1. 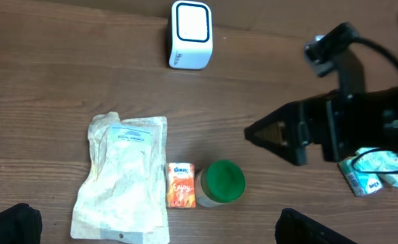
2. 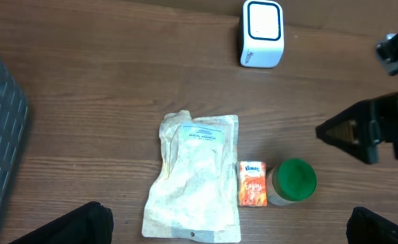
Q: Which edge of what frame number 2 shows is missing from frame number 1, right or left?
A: left
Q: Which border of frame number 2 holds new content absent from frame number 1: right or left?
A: left
